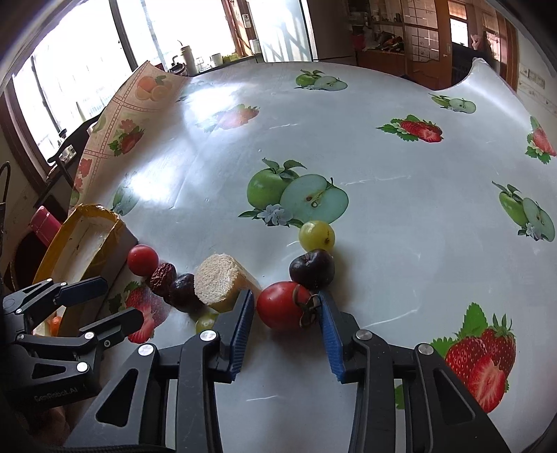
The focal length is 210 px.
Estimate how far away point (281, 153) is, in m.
0.215
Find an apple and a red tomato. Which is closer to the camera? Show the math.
Apple: at (310, 197), depth ≈ 18.2 cm
Red tomato: at (277, 310), depth ≈ 10.6 cm
Comparison: 10.6 < 18.2
Closer to the camera: red tomato
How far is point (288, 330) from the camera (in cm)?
12.1
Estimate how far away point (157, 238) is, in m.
0.196
